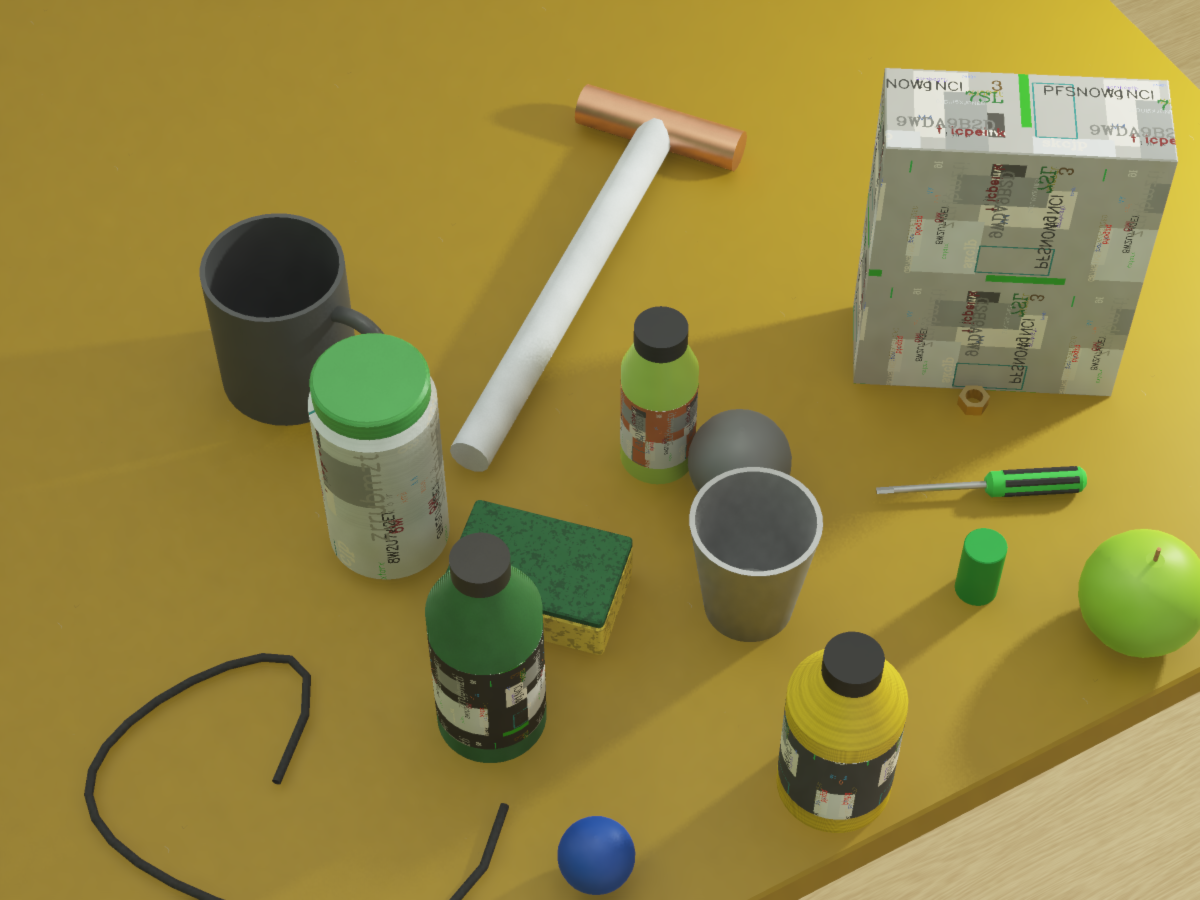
1. What is the distance between the camera and the bottle at (487, 653) (meters)? Just the number.
1.13
2. Would you say the jar at (379, 455) lies more than 0.61 meters from where the camera is? Return a boolean.
true
3. Estimate depth: the box at (1009, 229). Report lengths in meters. Just the number.
1.25
4. Now find how far the bottle at (487, 653) is from pixel (336, 510). Report lengths in meters. Just the number.
0.16
5. distance from camera to the ball at (596, 855) (meters)? Just the number.
1.14
6. please estimate depth for pixel (1114, 270)
Report lengths in meters. Just the number.
1.27
7. Say the depth of pixel (229, 220). Report lengths in meters. Just the number.
1.45
